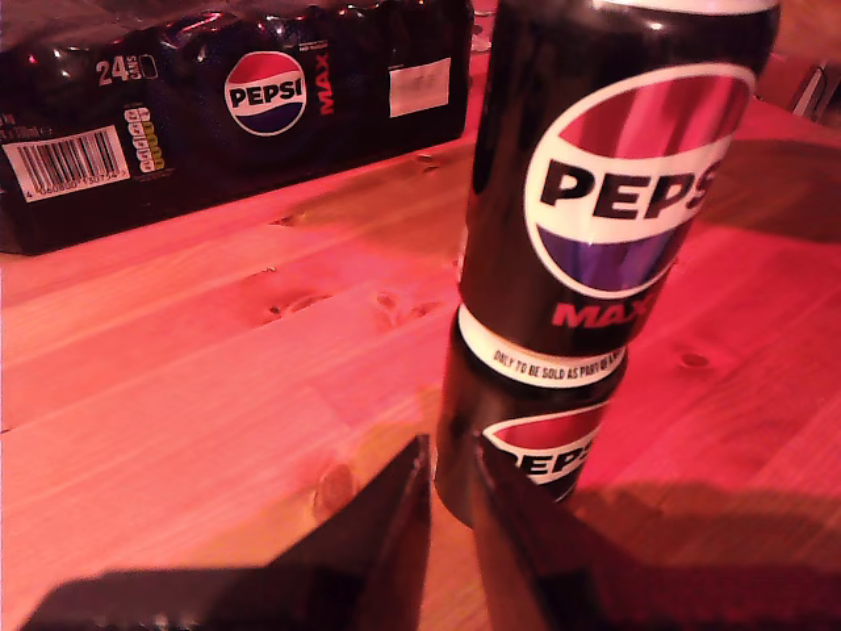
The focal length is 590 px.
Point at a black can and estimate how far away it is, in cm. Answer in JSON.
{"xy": [618, 99], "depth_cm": 12.7}
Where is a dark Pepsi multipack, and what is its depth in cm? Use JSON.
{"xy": [147, 112], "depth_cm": 37.2}
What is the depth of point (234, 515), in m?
0.26
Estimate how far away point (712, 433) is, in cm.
31.8
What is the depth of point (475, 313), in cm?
18.7
